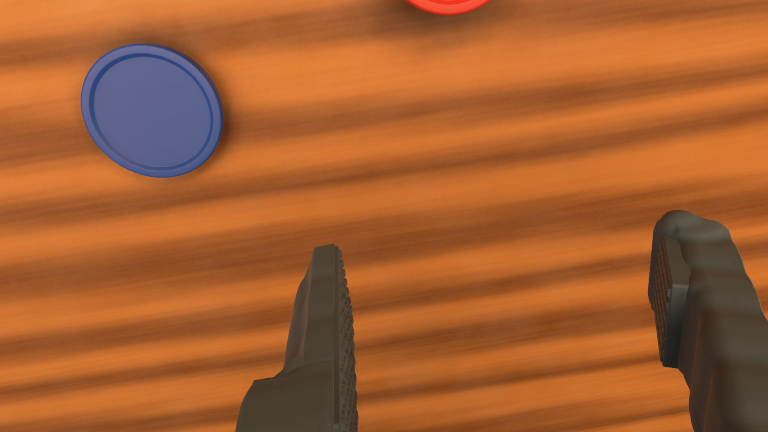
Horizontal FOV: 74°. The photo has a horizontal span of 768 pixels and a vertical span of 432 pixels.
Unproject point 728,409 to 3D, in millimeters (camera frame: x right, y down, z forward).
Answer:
(71, 40, 105)

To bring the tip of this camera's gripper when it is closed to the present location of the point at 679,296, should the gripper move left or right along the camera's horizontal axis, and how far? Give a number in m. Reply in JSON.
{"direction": "right", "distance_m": 0.100}

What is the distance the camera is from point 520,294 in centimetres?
40.0

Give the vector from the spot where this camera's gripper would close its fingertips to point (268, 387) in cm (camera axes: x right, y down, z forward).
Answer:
(-1.4, 1.6, -7.8)

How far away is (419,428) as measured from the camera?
17.69 inches

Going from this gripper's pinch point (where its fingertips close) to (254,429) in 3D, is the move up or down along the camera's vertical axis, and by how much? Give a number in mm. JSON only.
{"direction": "down", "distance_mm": 21}

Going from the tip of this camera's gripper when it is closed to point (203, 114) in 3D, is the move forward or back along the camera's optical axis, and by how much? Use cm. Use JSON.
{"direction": "forward", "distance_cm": 10.5}

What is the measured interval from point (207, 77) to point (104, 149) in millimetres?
78

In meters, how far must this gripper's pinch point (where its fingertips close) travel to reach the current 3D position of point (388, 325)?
0.208

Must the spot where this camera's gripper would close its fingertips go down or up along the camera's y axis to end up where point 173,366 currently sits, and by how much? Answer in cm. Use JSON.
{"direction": "down", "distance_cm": 9.2}

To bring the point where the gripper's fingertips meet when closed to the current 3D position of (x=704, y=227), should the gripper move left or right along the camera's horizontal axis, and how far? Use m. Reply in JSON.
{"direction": "right", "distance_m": 0.119}

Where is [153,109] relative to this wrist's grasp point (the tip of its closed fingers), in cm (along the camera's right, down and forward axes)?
(-12.3, -9.0, 10.1)

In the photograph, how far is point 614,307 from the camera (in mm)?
415

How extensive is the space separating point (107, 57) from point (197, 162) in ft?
0.247

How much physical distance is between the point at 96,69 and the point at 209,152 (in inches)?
2.97

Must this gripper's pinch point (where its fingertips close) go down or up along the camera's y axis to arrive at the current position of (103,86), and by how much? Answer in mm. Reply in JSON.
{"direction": "up", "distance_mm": 101}

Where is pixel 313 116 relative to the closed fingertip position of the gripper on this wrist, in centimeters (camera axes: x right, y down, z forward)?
(-3.1, -9.0, 12.6)

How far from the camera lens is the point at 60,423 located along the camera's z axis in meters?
0.409

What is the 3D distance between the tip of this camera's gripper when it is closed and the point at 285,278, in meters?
0.183

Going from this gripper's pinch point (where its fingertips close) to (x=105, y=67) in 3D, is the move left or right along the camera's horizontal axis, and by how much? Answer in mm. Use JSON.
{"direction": "left", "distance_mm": 144}
